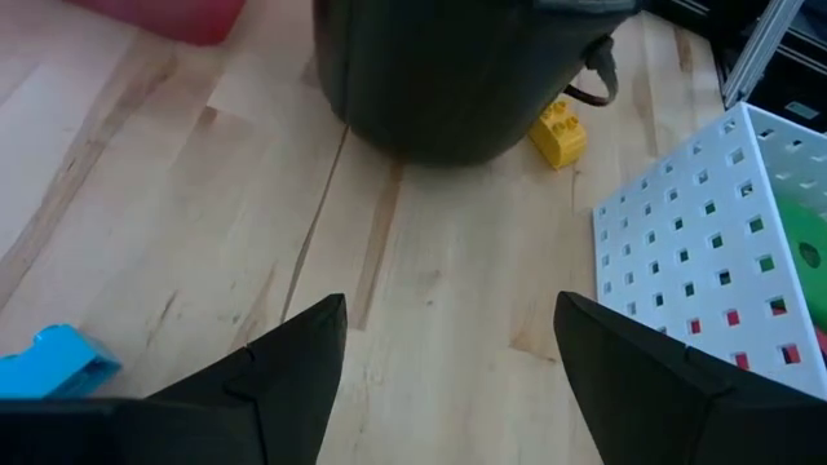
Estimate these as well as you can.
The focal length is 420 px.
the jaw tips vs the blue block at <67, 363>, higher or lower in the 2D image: higher
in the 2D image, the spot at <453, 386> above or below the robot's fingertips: below
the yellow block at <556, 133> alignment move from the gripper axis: right: 9.5cm; up: 2.0cm
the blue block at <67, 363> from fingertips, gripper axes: left: 14.5cm; down: 4.5cm; forward: 3.6cm
